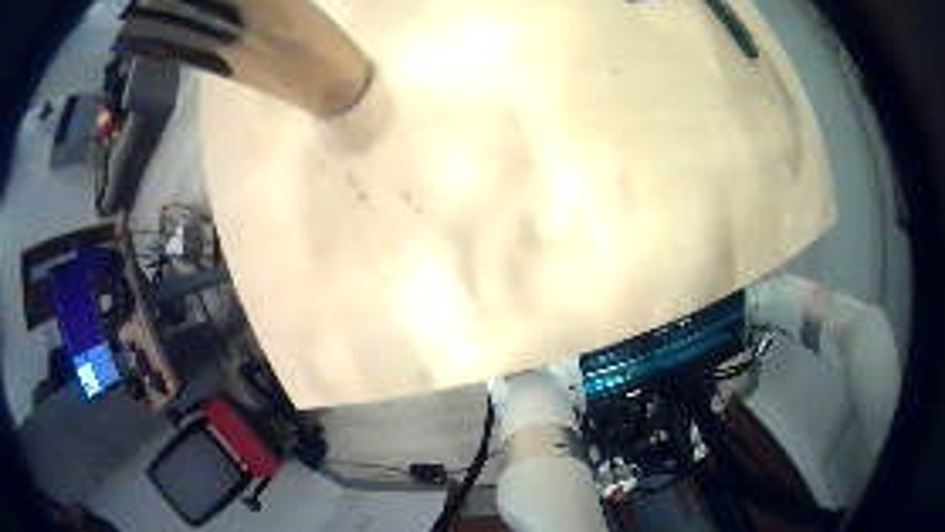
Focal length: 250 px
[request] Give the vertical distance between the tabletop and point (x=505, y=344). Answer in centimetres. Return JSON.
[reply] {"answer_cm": 0.0}
